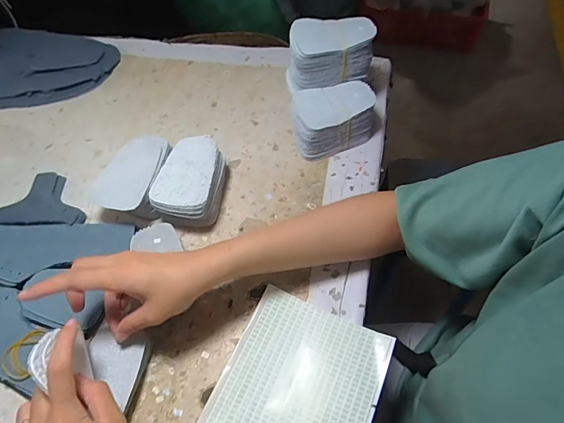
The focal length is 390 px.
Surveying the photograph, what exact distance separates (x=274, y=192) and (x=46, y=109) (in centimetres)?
40.6

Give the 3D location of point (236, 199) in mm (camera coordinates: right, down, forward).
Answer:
(-58, -16, 496)

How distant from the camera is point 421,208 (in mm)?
368

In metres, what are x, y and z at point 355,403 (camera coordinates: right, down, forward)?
(0.068, 0.178, 0.358)

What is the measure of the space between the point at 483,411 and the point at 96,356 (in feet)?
1.093

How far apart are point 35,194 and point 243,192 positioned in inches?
10.78

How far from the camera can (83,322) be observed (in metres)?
0.404

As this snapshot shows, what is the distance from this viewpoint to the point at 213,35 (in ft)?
4.247

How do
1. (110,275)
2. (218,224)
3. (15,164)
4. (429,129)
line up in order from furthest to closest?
1. (429,129)
2. (15,164)
3. (218,224)
4. (110,275)

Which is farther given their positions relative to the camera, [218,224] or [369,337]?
[218,224]

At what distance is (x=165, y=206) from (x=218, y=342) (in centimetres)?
16.1

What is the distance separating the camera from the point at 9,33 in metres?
0.738

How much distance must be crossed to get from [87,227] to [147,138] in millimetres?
131

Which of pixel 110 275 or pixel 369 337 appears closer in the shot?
pixel 110 275

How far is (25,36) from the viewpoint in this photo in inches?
28.77

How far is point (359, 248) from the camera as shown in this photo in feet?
1.318

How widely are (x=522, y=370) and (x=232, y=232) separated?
319 mm

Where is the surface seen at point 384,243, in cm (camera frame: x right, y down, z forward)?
(10.8, 3.3, 40.6)

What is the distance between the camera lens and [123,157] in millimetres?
467

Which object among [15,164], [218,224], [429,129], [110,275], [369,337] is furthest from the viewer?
[429,129]

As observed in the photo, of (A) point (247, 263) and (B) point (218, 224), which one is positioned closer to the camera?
(A) point (247, 263)

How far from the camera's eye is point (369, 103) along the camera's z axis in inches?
19.26

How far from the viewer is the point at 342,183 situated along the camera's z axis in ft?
1.624
